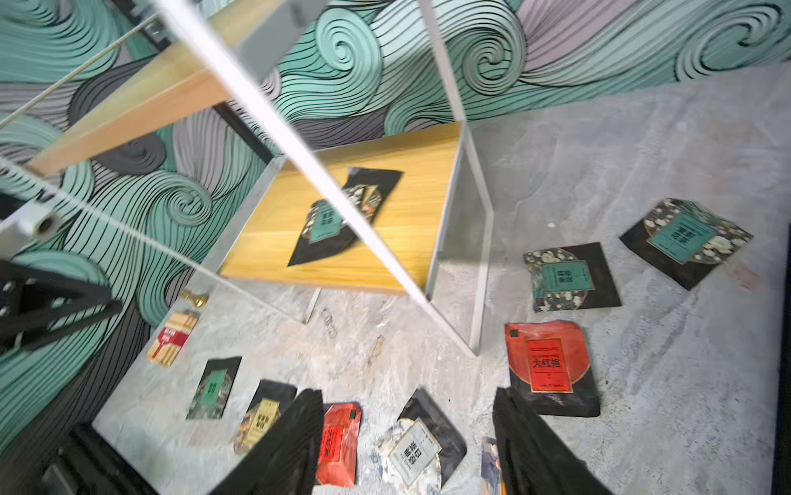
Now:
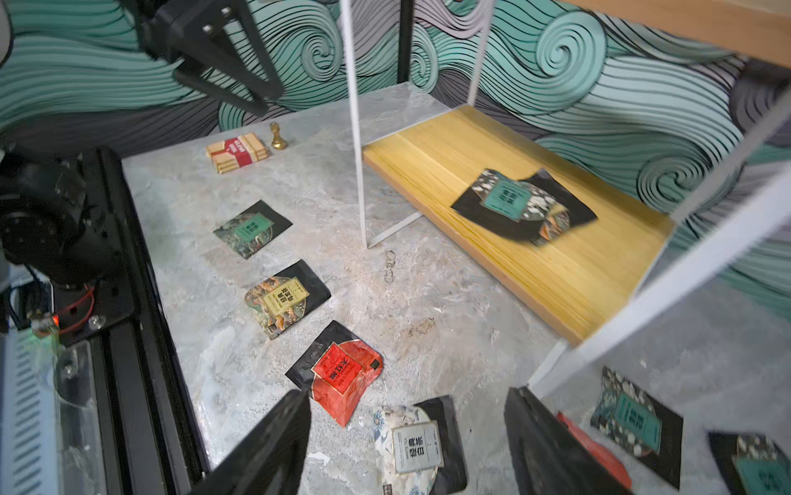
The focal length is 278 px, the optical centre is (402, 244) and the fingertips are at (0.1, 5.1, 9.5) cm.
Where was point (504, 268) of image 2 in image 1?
[346, 281]
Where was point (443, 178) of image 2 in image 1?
[282, 241]
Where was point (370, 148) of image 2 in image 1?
[225, 265]
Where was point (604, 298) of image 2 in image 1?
[426, 237]
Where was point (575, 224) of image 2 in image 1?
[388, 193]
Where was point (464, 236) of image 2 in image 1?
[308, 280]
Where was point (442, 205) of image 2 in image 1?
[286, 268]
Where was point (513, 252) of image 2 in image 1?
[350, 260]
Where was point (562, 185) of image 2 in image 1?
[369, 168]
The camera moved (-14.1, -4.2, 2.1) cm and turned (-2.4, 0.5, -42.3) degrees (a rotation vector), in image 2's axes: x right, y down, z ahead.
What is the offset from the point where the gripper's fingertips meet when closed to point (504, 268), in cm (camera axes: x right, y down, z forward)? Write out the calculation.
In image 1: (346, 281)
Lens distortion: small
Corrected for the turn = (346, 281) rotated by (2.4, -0.5, 42.3) degrees = (338, 222)
Shift in x = 338 - 504 = -166 px
Pixels from centre = 338 - 402 = -64 px
Depth = (focal length * move right - pixels from centre * move ahead) / shift = (278 * (-14.1) - (-64) * 2.1) / (-166) = (-3919.8 - (-134.4)) / (-166) = -3785.4 / (-166) = 22.8 cm
Right of the camera = (x - centre x) * depth / focal length = (504 - 402) * 22.8 / 278 = 8.4 cm
Down from the camera = (y - centre y) * depth / focal length = (268 - 244) * 22.8 / 278 = 2.0 cm
From the fingertips = (right, down, depth) - fingertips = (8.4, 2.0, 22.8) - (0.1, 5.1, 9.5) = (8.3, -3.1, 13.3) cm
Between the fingers? no
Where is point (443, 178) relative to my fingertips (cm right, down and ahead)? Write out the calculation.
In image 1: (282, 241)
Lens distortion: small
Corrected for the turn = (282, 241) rotated by (2.4, -0.5, 42.3) degrees = (316, 149)
Shift in x = 316 - 443 = -127 px
Pixels from centre = 316 - 402 = -86 px
Depth = (focal length * move right - pixels from centre * move ahead) / shift = (278 * (-14.1) - (-86) * 2.1) / (-127) = (-3919.8 - (-180.6)) / (-127) = -3739.2 / (-127) = 29.4 cm
Right of the camera ≈ 4.4 cm
Down from the camera ≈ -6.5 cm
From the fingertips = (right, down, depth) - fingertips = (4.4, -6.5, 29.4) - (0.1, 5.1, 9.5) = (4.3, -11.6, 19.9) cm
Between the fingers? no
